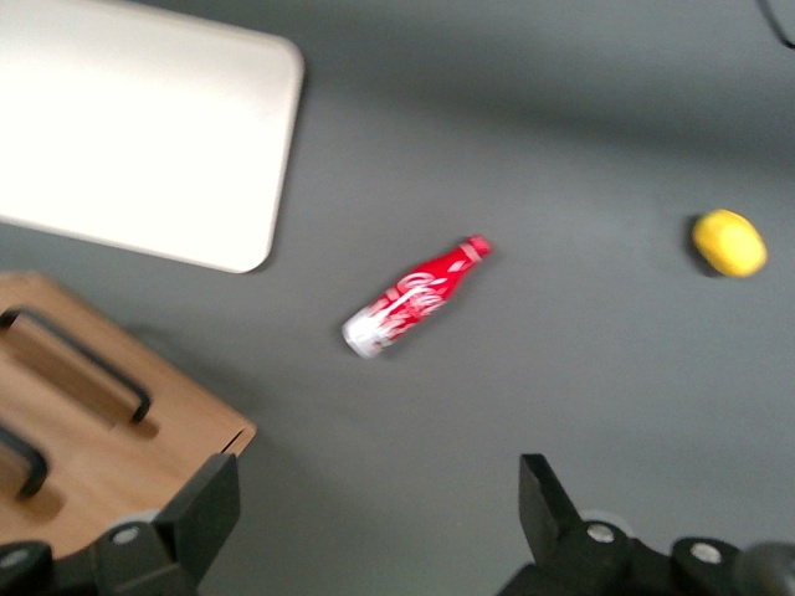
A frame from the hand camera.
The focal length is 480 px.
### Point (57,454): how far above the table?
~20.6 centimetres

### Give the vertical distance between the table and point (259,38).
~0.0 centimetres

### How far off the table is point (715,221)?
~4.5 centimetres

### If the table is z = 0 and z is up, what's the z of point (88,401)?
~12.8 centimetres

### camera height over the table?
~56.9 centimetres

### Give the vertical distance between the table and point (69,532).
~25.8 centimetres

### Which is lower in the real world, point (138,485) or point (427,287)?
point (427,287)

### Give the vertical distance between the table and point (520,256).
~0.0 centimetres

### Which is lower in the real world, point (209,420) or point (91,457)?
point (209,420)

